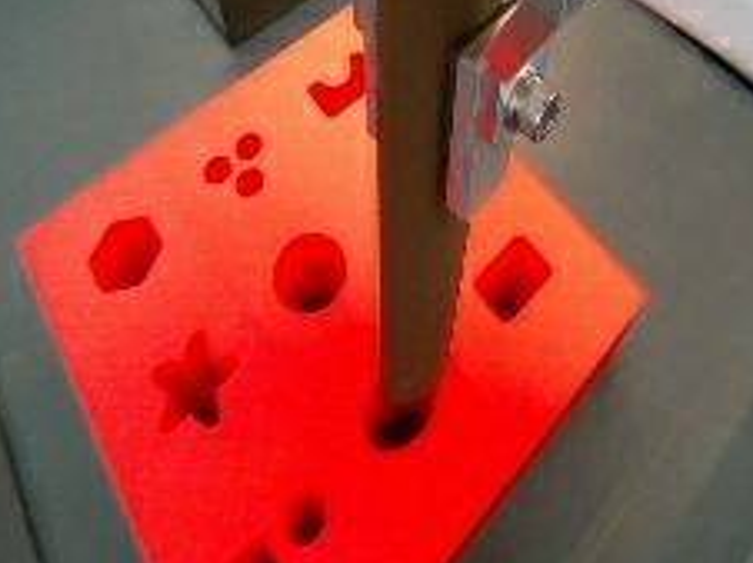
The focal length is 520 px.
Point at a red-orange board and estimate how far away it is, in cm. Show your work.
Position in the image: (211, 301)
Endpoints: (113, 173), (471, 531)
Span in the image = √((471 - 113)² + (531 - 173)²) = 506 px
True span ≈ 23.2 cm
Distance from the camera = focal length × true span / span in the image = 520 × 23.2 / 506 = 23.8 cm
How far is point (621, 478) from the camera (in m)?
0.267
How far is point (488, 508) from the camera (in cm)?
21.8
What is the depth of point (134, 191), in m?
0.280
